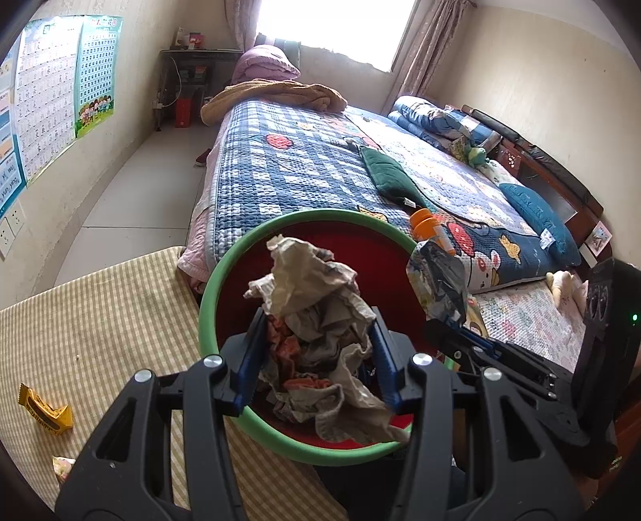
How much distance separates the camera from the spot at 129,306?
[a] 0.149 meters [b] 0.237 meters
b
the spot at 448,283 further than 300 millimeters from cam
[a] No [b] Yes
a
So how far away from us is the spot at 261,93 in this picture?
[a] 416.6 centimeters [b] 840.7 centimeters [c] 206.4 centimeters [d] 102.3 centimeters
d
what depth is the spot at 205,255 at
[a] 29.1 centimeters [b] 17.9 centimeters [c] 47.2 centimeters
a
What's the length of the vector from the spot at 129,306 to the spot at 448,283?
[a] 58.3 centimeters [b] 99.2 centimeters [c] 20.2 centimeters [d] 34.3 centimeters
d
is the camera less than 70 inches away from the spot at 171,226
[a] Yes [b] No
a
